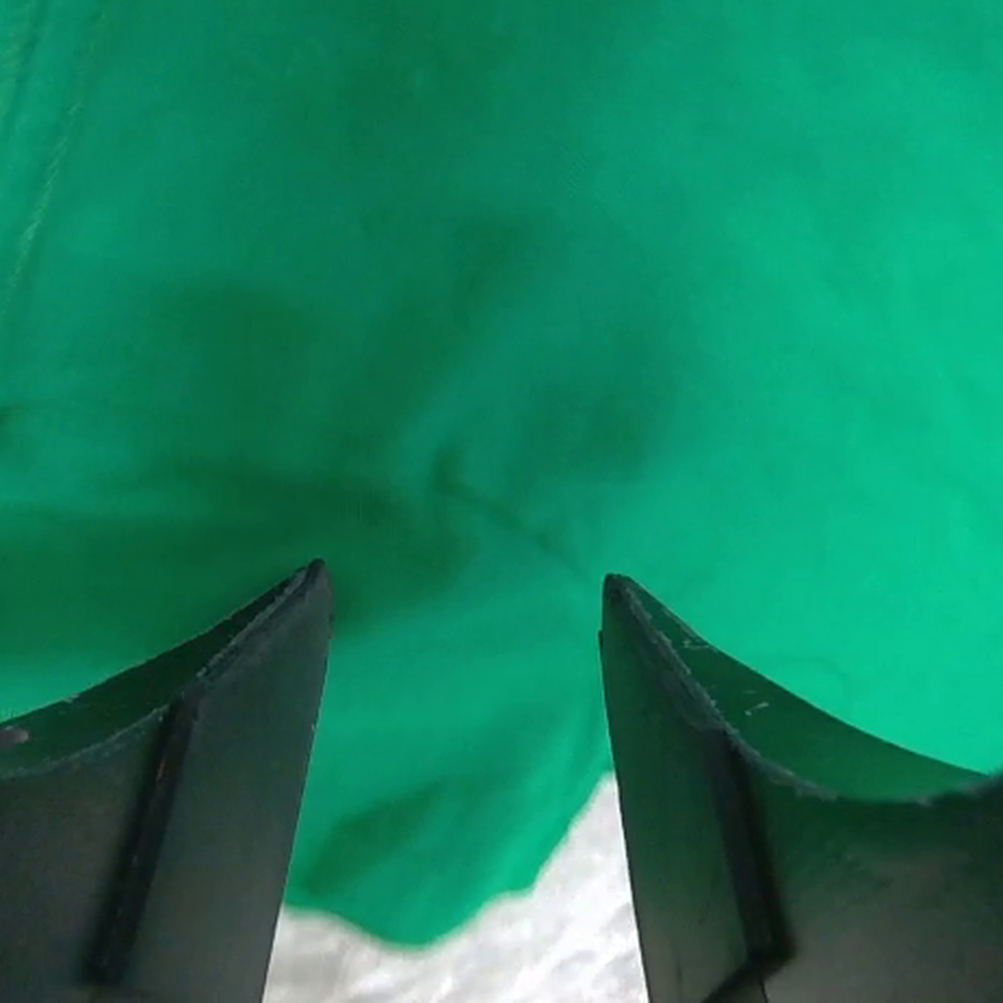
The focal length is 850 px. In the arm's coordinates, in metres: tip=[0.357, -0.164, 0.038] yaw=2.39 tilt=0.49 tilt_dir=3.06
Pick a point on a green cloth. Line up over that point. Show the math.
Green cloth: at (757, 289)
Going straight down, the gripper lands at: (417, 507)
Error right in the image ~ 0.072 m
Error up in the image ~ 0.037 m
Image right, in the arm's axes = (cos(yaw), sin(yaw)) = (cos(2.39), sin(2.39)) = (-0.731, 0.683)
Image up, in the arm's axes = (-sin(yaw), cos(yaw)) = (-0.683, -0.731)
Move = error right * image right + error up * image up = 0.072 * (-0.731, 0.683) + 0.037 * (-0.683, -0.731) = (-0.078, 0.022) m
Goal = tip + move = (0.357, -0.164) + (-0.078, 0.022) = (0.279, -0.142) m
Distance to move = sqrt((-0.078)**2 + 0.022**2) = 0.081 m
Already lined up (within 0.02 m)? 0.081 >= 0.02, so no
